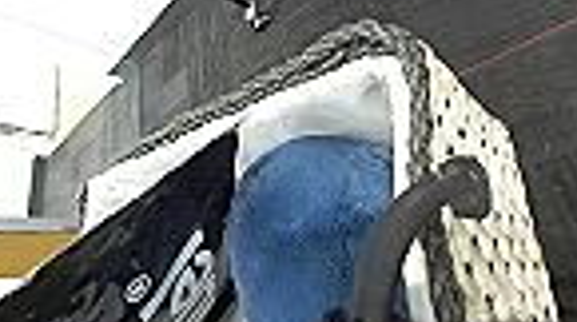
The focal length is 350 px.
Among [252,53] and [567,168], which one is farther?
[252,53]

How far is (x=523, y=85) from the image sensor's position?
706 mm

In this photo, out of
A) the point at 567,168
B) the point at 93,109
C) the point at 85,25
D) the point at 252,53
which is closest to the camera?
the point at 567,168

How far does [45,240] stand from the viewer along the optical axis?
51.80 inches

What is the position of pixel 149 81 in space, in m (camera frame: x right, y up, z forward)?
(-0.747, 0.428, 1.880)

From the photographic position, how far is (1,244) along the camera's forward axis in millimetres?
1232

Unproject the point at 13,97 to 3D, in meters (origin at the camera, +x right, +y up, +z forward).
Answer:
(-1.976, 0.460, 2.532)

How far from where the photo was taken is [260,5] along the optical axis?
1.31 metres

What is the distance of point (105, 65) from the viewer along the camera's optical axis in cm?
191.4

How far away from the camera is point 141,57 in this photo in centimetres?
195.0

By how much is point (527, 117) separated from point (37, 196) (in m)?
3.20

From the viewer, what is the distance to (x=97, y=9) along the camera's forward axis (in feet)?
5.17

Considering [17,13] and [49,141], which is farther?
[49,141]

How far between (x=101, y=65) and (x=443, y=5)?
1764mm

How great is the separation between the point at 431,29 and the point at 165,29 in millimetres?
1374

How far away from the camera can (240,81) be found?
1.36 metres

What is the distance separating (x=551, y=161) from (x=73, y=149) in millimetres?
2846
